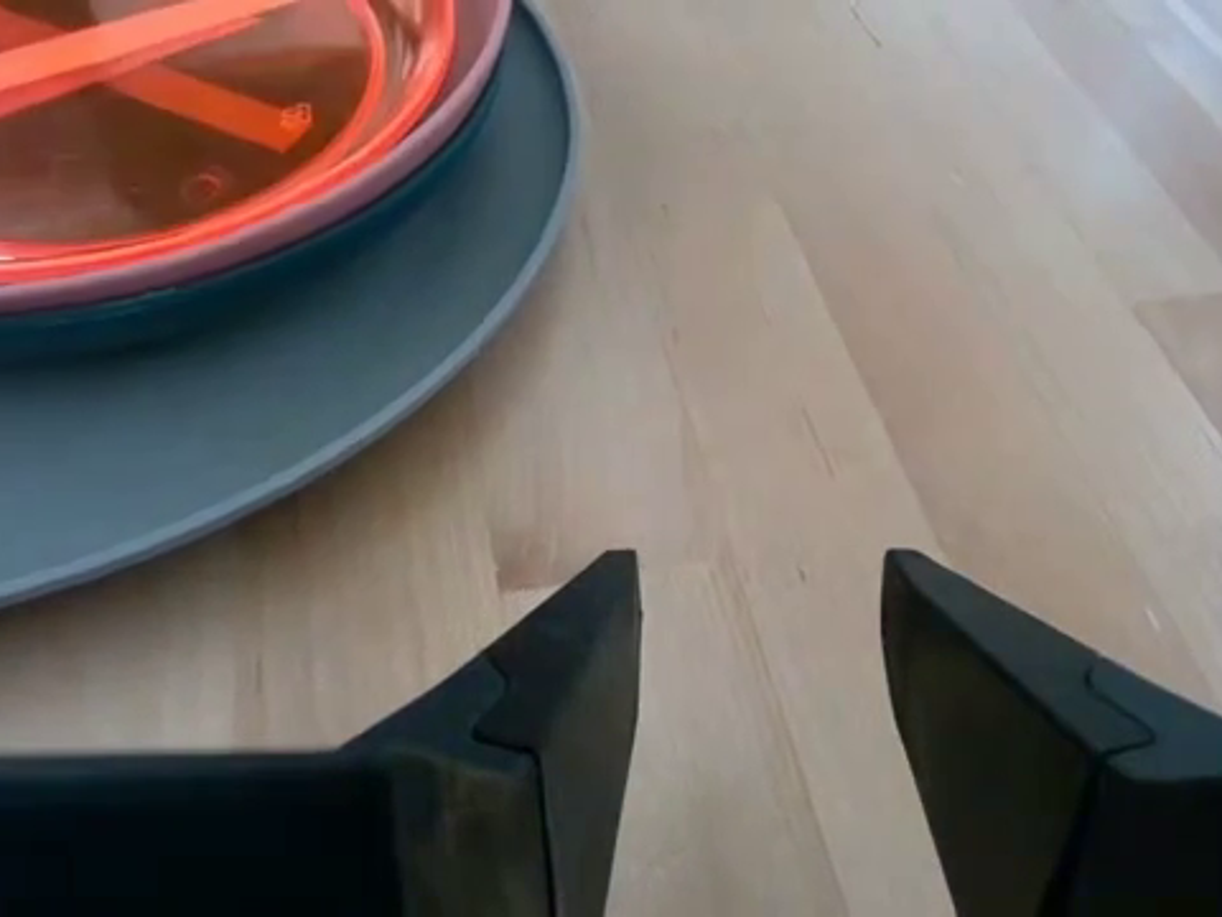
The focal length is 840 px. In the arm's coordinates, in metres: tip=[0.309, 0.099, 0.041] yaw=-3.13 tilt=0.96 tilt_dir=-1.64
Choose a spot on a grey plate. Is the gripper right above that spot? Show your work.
Grey plate: pixel (57, 469)
Spot straight below the gripper: (711, 720)
Gap right in the image: about -0.119 m
Gap up in the image: about 0.033 m
Image right, in the arm's axes = (cos(yaw), sin(yaw)) = (cos(-3.13), sin(-3.13)) = (-1.000, -0.012)
Image up, in the arm's axes = (-sin(yaw), cos(yaw)) = (0.012, -1.000)
Move = gap right * image right + gap up * image up = -0.119 * (-1.000, -0.012) + 0.033 * (0.012, -1.000) = (0.119, -0.032) m
New position = tip + move = (0.309, 0.099) + (0.119, -0.032) = (0.428, 0.067) m
Distance to move = sqrt(0.119^2 + (-0.032)^2) = 0.123 m
Lined up (within 0.02 m)? 0.123 >= 0.02, so no
